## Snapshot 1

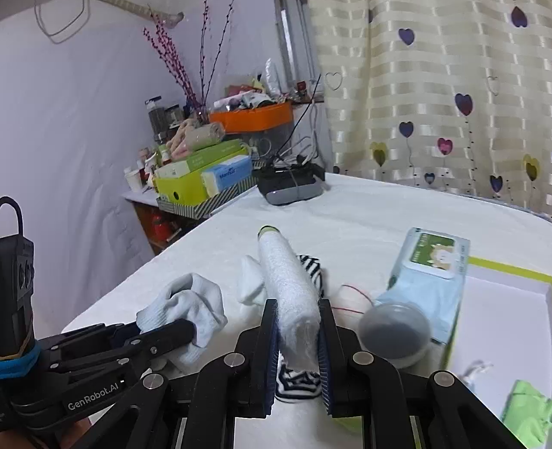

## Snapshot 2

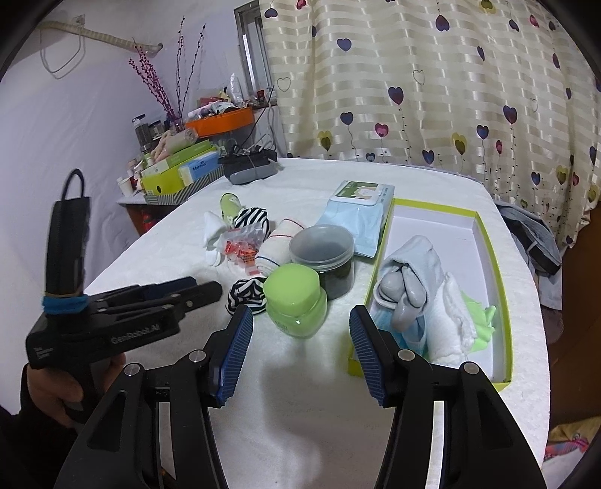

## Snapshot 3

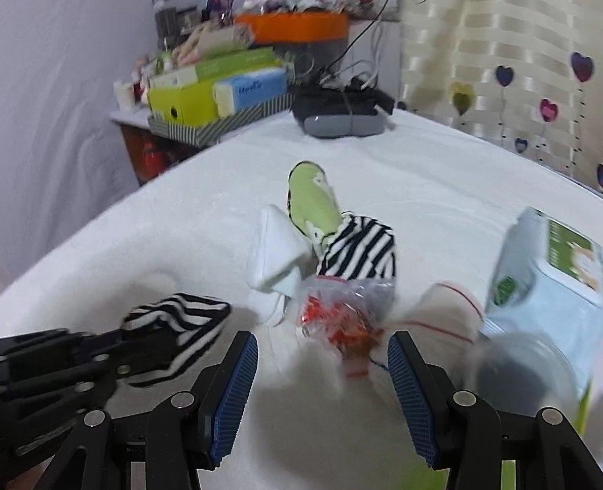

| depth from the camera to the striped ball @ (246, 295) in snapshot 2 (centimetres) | 25.0 |
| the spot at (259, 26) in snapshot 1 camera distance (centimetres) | 81.7 |
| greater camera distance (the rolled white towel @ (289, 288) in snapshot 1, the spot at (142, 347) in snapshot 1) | spot at (142, 347) in snapshot 1 |
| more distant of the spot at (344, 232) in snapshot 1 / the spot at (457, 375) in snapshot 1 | spot at (344, 232) in snapshot 1 |
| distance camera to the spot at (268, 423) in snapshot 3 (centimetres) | 17.0 |
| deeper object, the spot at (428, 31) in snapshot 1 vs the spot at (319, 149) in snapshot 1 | spot at (319, 149) in snapshot 1 |
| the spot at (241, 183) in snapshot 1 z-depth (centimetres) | 73.1 |
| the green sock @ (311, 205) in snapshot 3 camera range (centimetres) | 24.9 |
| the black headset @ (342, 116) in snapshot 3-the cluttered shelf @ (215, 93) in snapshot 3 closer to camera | black headset |
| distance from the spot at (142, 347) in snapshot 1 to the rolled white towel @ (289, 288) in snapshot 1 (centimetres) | 10.5 |
